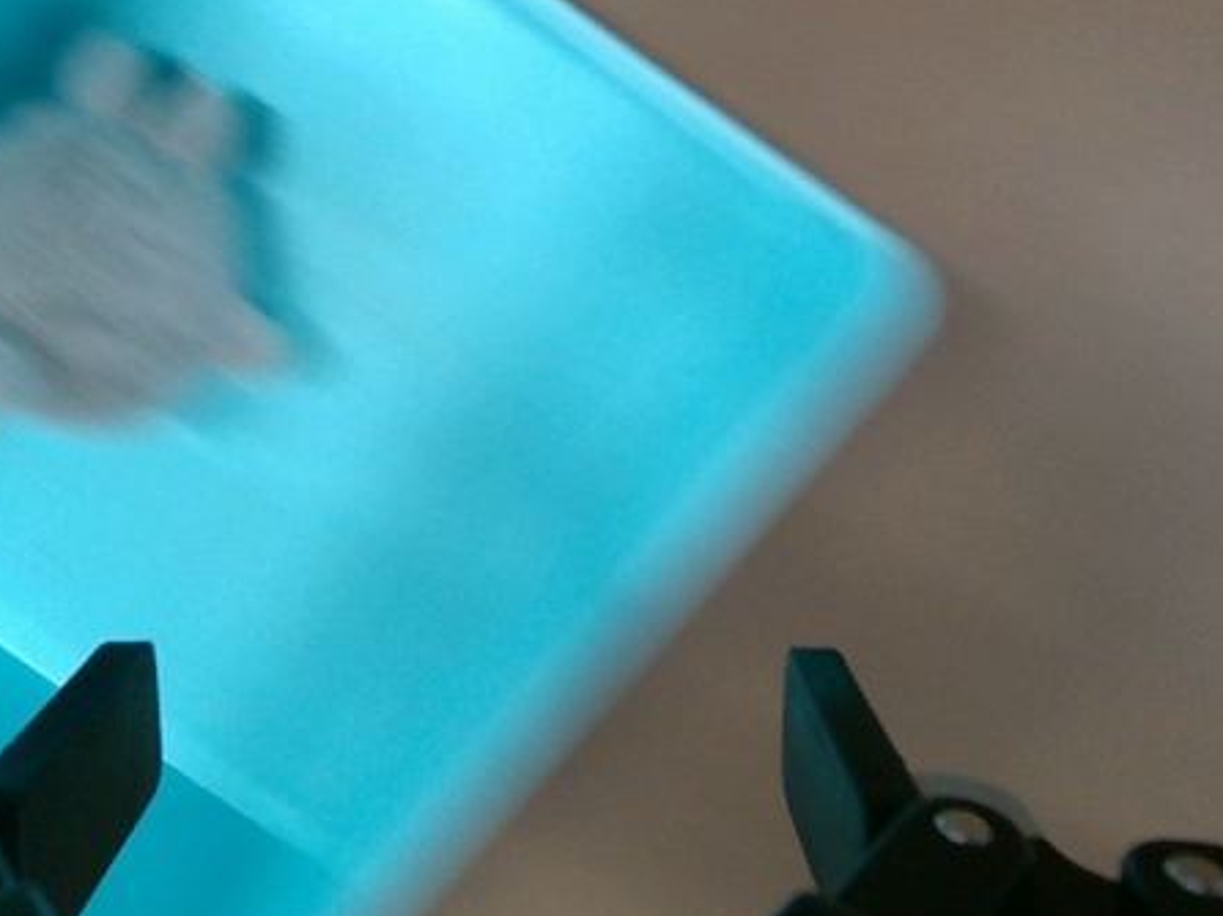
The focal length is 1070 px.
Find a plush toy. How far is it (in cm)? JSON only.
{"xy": [75, 272], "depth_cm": 28.1}
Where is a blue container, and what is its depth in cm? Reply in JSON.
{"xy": [588, 327], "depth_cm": 33.1}
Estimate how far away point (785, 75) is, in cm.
30.5
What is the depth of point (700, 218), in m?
0.318
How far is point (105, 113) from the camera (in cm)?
30.4
